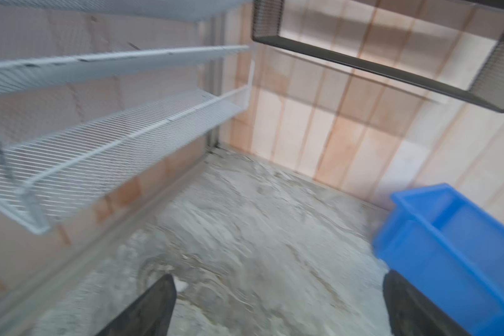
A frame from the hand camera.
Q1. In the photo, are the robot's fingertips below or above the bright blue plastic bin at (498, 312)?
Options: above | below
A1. above

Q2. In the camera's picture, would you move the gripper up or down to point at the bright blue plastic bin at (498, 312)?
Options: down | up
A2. down

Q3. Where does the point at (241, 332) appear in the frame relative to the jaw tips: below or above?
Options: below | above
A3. below

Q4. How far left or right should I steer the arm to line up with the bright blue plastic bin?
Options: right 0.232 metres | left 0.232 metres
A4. right 0.232 metres

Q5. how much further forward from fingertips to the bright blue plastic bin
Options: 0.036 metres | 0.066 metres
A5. 0.066 metres

